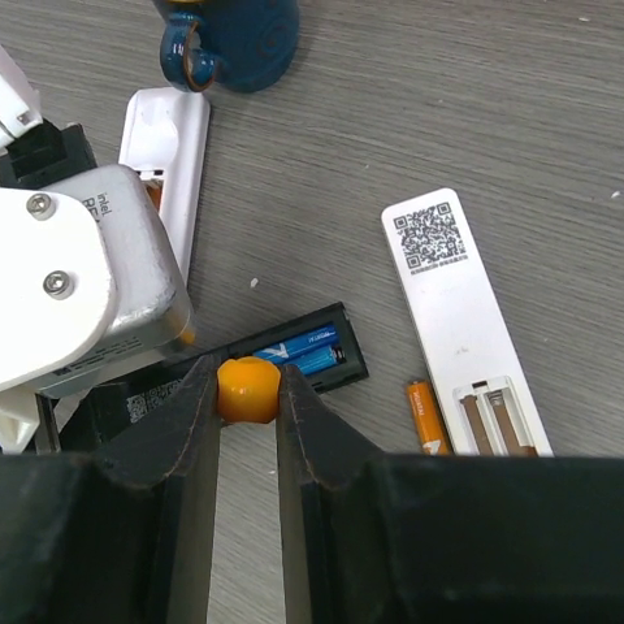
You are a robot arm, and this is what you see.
Operator: Rejecting the object shown lower in the frame, which of the QR code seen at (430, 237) or the orange battery seen at (419, 390) would be chosen?
a. the QR code b. the orange battery
Robot: a. the QR code
Operator: Which half of the frame is the better place to drop a tool that must not touch the QR code, right or left?
a. right b. left
Robot: b. left
Operator: If you faced the camera, which of your ears, right or left, would be nearer to the QR code?
a. right b. left
Robot: b. left
Operator: If the photo were a map with north at the top, would the orange battery seen at (419, 390) be north of the QR code?
a. yes b. no
Robot: b. no
